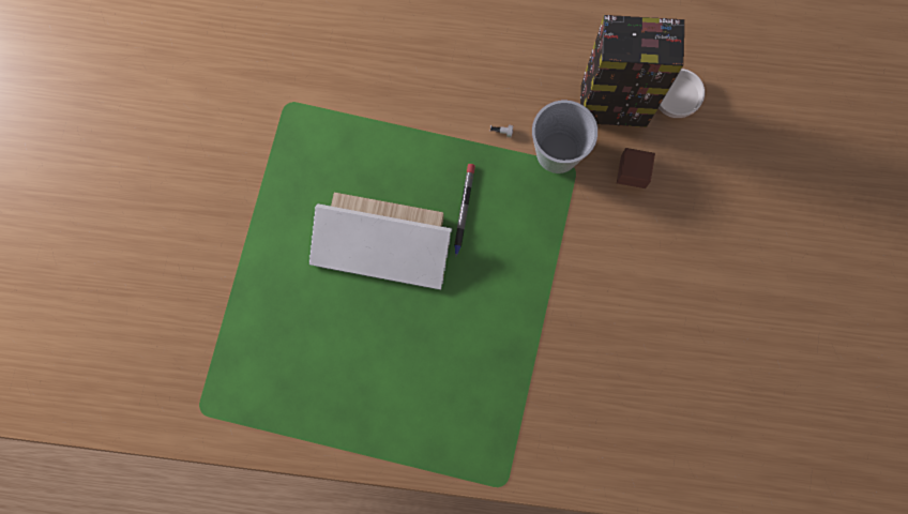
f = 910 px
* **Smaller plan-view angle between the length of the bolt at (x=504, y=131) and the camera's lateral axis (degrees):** 9
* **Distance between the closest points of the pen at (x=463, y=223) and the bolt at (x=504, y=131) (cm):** 4
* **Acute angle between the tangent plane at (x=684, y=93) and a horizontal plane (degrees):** 0
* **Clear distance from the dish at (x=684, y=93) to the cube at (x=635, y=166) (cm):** 6
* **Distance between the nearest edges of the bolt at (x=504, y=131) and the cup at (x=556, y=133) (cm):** 3
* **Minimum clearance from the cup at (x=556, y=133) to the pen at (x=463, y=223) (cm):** 7
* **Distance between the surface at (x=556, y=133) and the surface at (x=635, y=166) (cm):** 10
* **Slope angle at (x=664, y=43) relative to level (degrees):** 0
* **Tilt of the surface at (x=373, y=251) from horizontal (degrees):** 30
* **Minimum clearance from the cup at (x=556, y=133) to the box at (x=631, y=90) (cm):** 1
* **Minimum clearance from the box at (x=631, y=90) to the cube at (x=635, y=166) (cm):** 4
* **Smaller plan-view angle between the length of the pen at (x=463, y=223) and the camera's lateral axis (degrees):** 80
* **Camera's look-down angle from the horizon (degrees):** 80
